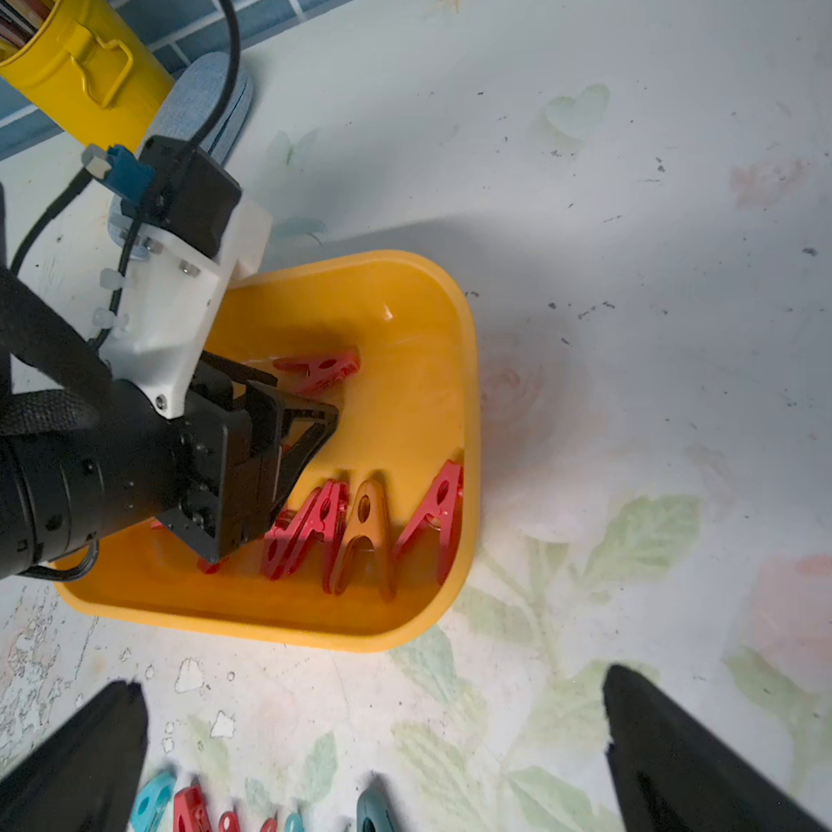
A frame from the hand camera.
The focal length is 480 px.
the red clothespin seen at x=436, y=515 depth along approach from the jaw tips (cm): 14
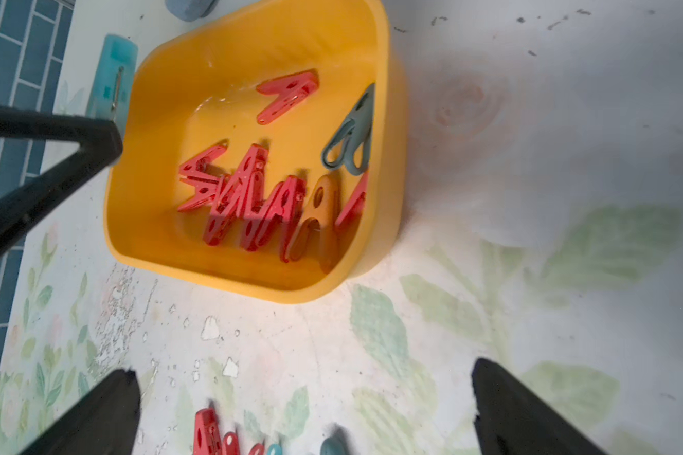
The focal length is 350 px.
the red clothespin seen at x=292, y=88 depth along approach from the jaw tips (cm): 20
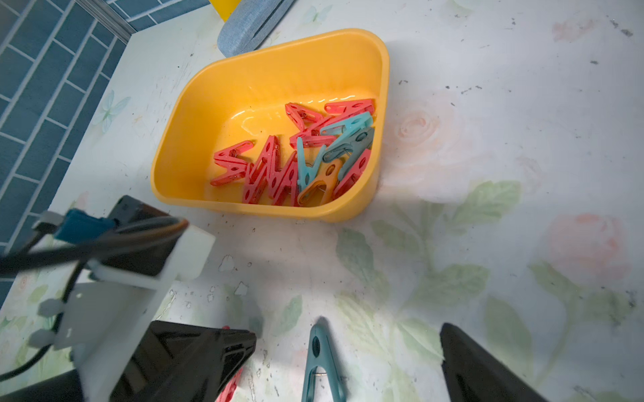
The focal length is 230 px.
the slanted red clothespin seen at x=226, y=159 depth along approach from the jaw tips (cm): 22
